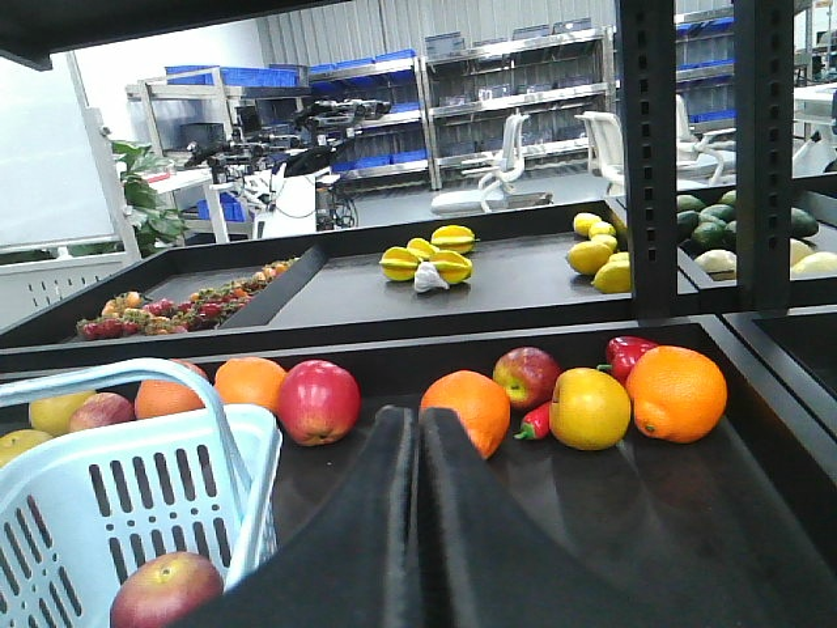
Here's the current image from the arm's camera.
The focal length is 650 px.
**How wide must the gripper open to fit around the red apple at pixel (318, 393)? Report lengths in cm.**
9.1 centimetres

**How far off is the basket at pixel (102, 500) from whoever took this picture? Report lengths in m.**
0.504 metres

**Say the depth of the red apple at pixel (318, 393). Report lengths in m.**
0.714 metres

